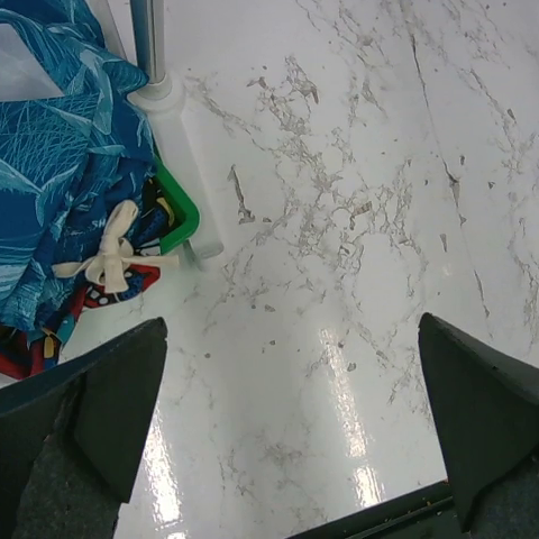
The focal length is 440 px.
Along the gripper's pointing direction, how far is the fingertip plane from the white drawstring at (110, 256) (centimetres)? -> 13.5 cm.
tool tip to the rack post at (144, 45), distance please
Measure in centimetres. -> 30.5 cm.
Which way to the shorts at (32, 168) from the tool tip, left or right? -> Left.
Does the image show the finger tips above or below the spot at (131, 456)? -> Above.
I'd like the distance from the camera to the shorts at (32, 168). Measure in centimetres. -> 27.8 cm.
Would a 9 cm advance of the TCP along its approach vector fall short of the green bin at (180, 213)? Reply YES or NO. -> YES.
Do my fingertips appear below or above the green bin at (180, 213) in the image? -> Below.
